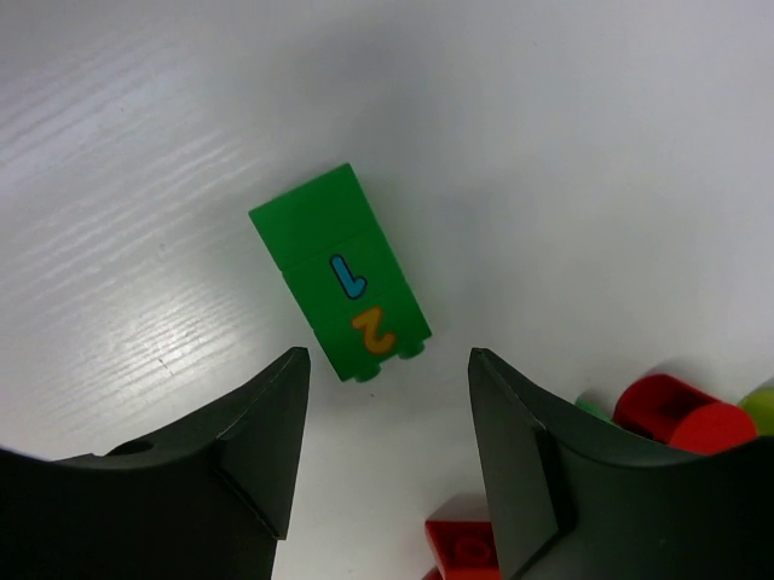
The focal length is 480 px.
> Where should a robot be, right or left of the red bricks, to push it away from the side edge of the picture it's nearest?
right
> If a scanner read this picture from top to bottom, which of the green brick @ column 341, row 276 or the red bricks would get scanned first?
the green brick
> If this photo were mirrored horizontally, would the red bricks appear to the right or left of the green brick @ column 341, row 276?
left
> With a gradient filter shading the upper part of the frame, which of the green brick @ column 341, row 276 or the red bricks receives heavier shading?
the green brick
